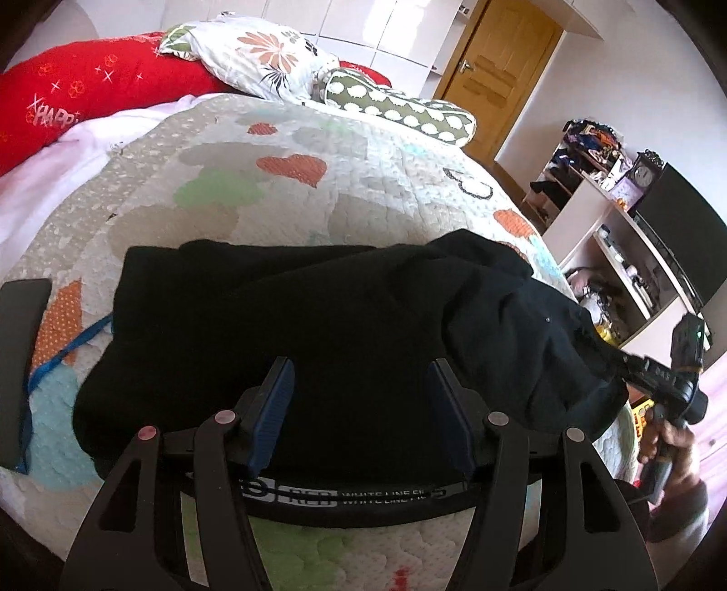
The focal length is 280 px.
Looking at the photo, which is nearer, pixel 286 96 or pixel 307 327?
pixel 307 327

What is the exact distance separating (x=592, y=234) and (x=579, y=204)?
205 mm

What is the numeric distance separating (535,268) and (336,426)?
1.174 feet

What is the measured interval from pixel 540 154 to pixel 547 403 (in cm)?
284.6

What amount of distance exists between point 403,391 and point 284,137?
396 millimetres

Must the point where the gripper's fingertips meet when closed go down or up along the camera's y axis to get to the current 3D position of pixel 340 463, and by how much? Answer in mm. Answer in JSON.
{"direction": "down", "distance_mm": 50}

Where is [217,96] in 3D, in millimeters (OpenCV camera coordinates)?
(-322, -454, 450)

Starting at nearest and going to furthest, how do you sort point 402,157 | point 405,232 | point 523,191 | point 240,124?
point 405,232 → point 240,124 → point 402,157 → point 523,191

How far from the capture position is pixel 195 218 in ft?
0.707

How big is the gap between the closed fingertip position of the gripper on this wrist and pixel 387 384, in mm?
32

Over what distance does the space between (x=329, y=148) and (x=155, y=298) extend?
343mm

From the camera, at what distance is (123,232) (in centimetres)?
17.9

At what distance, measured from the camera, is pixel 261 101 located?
0.479 m

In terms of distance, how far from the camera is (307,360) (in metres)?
0.149

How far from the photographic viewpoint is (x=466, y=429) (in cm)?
7.0

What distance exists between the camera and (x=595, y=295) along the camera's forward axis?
111.5 centimetres

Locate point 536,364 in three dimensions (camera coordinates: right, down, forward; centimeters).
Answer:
(15.3, 5.8, 20.3)

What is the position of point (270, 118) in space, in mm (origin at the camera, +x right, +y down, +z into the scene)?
(-156, -311, 398)

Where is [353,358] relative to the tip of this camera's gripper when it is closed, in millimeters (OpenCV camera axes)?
(-4, 0, 26)

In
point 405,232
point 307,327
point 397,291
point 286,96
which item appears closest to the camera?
point 307,327

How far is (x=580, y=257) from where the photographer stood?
1283mm

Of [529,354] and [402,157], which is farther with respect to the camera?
[402,157]

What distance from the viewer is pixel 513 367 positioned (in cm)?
19.5

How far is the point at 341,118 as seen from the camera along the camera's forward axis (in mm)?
487

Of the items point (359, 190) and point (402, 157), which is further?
point (402, 157)

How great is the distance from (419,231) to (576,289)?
1.475m

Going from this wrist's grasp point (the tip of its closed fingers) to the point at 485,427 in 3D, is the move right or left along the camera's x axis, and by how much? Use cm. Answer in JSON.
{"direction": "right", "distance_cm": 3.7}
